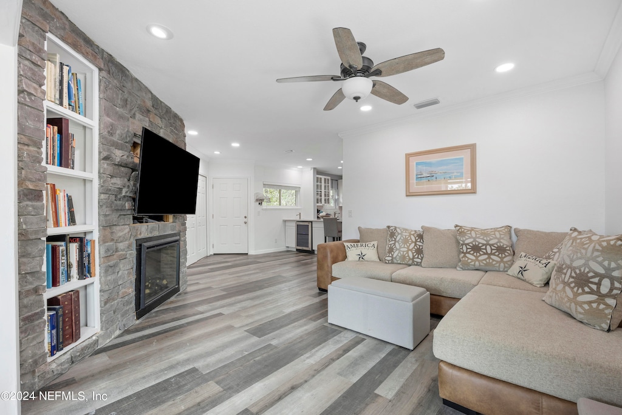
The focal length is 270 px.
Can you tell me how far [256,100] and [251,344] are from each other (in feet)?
8.40

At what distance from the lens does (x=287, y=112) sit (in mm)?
3582

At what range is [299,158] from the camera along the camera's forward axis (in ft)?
22.2

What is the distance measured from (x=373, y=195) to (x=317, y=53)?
7.85ft

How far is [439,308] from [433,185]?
5.24 ft

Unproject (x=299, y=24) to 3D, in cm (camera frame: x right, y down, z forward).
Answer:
(-8, -127, 191)

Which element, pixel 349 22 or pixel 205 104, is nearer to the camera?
pixel 349 22

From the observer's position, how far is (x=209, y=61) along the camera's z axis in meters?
2.38

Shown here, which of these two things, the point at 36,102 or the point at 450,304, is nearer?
the point at 36,102

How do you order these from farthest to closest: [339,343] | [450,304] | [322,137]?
[322,137]
[450,304]
[339,343]

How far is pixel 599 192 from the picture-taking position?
2.64 m

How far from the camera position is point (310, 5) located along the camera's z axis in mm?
1734

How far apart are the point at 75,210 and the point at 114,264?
537 mm

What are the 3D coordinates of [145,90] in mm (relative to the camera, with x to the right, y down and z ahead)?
(-1744, -1235, 2893)

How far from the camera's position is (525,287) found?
2281mm

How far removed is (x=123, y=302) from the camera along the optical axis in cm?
247

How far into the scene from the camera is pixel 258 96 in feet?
10.2

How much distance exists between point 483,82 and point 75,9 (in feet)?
11.3

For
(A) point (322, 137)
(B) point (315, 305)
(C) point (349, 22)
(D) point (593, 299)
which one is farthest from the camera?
(A) point (322, 137)

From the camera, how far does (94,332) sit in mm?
2150

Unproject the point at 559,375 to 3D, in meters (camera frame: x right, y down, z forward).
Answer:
(1.10, 0.75, 1.22)

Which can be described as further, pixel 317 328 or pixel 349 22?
pixel 317 328

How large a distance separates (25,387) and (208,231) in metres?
5.24
